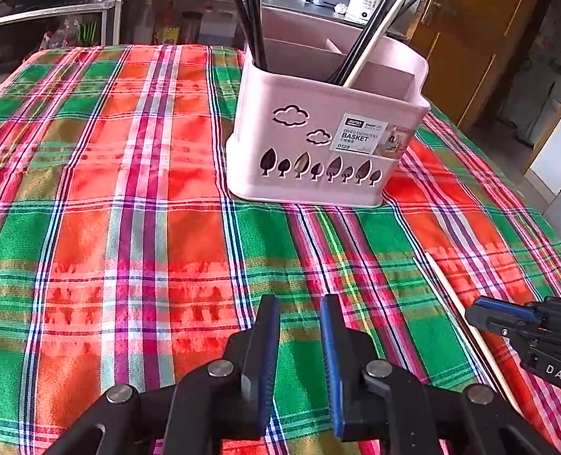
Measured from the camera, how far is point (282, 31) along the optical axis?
257mm

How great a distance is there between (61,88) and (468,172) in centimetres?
56.9

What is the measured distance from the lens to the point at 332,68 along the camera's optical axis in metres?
0.245

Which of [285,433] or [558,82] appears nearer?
[285,433]

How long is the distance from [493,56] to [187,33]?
1589 millimetres

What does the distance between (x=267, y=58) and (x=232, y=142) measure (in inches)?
3.78

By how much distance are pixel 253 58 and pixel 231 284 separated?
0.152 metres

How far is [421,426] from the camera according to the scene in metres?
0.056

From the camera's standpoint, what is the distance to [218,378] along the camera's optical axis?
7.5 centimetres

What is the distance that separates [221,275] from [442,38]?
1530mm

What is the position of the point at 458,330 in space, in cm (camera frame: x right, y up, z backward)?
(13.9, -8.3, -22.7)

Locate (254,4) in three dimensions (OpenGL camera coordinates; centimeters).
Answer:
(-1.9, 13.8, -17.2)

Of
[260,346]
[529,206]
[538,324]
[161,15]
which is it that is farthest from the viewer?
[161,15]

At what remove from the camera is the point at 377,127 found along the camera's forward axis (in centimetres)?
24.4

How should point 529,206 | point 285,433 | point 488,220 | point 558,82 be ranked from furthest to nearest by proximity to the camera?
point 558,82 > point 529,206 > point 488,220 > point 285,433

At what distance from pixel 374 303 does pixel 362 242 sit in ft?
0.191

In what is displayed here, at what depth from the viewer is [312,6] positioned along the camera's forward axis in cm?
116.0

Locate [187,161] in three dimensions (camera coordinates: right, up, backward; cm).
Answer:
(-8.4, 5.9, -28.7)

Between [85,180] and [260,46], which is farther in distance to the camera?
[85,180]

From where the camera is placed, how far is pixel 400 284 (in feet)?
0.815

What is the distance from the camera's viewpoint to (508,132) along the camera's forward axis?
301.0 centimetres

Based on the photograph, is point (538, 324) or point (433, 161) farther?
point (433, 161)

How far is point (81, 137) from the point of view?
27.6cm
